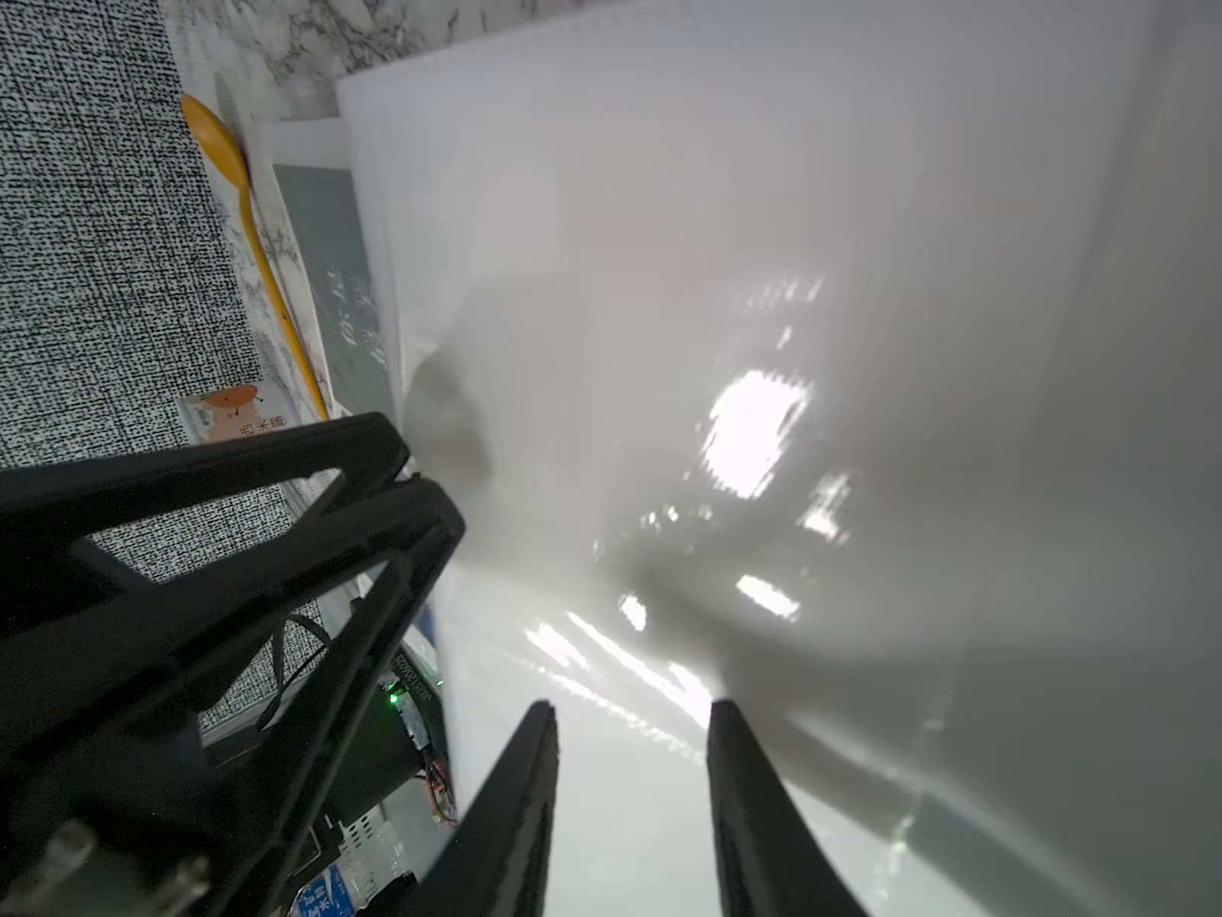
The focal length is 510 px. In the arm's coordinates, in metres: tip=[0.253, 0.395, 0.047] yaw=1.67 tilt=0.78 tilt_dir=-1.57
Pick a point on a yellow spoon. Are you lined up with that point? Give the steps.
Yellow spoon: at (208, 131)
Going straight down, the gripper lands at: (699, 678)
Error right in the image ~ -0.344 m
Error up in the image ~ 0.124 m
Image right, in the arm's axes = (cos(yaw), sin(yaw)) = (cos(1.67), sin(1.67)) = (-0.099, 0.995)
Image up, in the arm's axes = (-sin(yaw), cos(yaw)) = (-0.995, -0.099)
Move = error right * image right + error up * image up = -0.344 * (-0.099, 0.995) + 0.124 * (-0.995, -0.099) = (-0.089, -0.355) m
Goal = tip + move = (0.253, 0.395) + (-0.089, -0.355) = (0.164, 0.040) m
Length of the move = sqrt((-0.089)**2 + (-0.355)**2) = 0.366 m
Lined up (within 0.02 m)? 0.366 >= 0.02, so no
